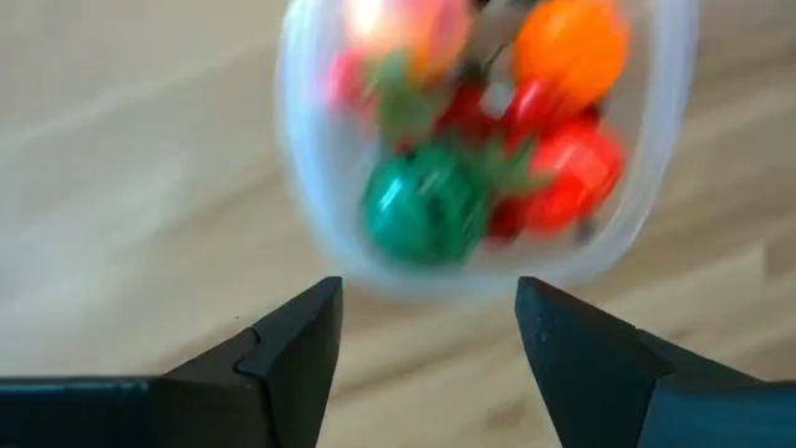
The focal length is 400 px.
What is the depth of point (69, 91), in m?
0.191
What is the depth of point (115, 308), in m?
0.229
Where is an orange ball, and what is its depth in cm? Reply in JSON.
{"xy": [573, 37], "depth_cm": 16.3}
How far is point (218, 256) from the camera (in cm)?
22.6
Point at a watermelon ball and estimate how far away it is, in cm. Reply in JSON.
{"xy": [427, 191], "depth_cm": 15.9}
